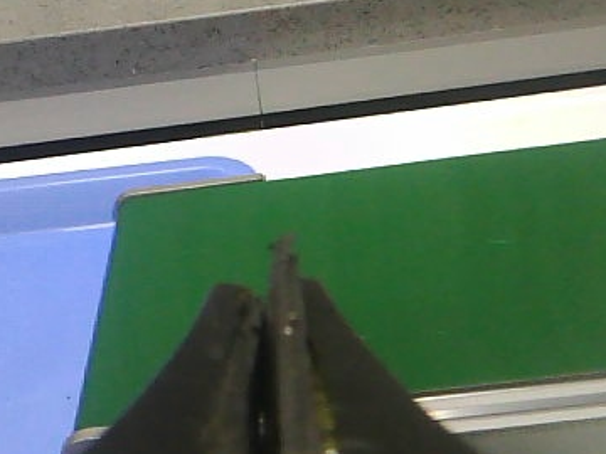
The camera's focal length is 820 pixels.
Could you work out the distance between the surface at [216, 399] and the surface at [445, 128]?
A: 0.996 meters
B: 0.138 meters
C: 0.267 meters
D: 0.516 meters
D
Please compare the surface at [216, 399] and the surface at [128, 298] and say which is nearer to the camera.
A: the surface at [216, 399]
B: the surface at [128, 298]
A
the depth at the surface at [445, 128]?
A: 2.358 meters
B: 1.172 meters
C: 0.582 meters
C
Does the surface at [303, 207] fall at a range of less than 0.3 meters from the camera?
A: Yes
B: No
B
distance the surface at [527, 426] and the surface at [382, 123]
A: 2.438 meters
B: 0.312 meters
C: 0.619 meters
D: 1.229 meters
B
What's the distance to the surface at [122, 222] from the camera position?
A: 0.695 meters
B: 0.409 meters
B
The surface at [382, 123] is how far from the camera?
A: 0.381 meters
B: 0.245 meters
C: 0.595 meters
D: 0.157 meters
C
